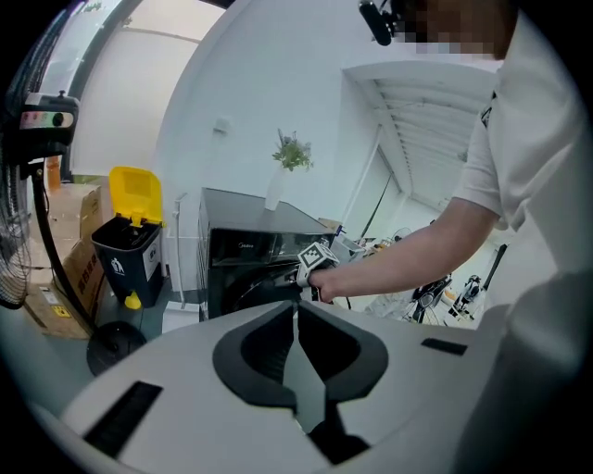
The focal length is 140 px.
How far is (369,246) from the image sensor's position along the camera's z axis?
3.85 m

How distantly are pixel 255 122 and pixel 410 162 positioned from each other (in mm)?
3654

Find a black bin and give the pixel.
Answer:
[130, 245]

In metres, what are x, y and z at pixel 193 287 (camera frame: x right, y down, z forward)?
(-0.854, 0.424, 0.972)

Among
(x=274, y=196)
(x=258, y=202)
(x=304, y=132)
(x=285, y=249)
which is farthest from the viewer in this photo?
(x=304, y=132)

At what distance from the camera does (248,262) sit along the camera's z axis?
1.476 feet

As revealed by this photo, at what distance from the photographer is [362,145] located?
66.60 inches

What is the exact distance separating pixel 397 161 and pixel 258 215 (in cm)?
366.6

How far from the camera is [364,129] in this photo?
1.54 m

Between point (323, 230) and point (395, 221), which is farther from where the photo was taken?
point (395, 221)

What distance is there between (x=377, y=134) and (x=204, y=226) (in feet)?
8.51

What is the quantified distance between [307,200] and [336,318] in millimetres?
1549

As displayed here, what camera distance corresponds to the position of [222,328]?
0.213 feet

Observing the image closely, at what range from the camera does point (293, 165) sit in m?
0.61

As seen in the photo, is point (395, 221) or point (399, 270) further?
point (395, 221)

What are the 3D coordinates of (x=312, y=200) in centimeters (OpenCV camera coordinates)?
(19.6, -42.9, 161.6)

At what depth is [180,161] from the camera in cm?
66.6

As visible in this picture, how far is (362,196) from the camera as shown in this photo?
2.53 m
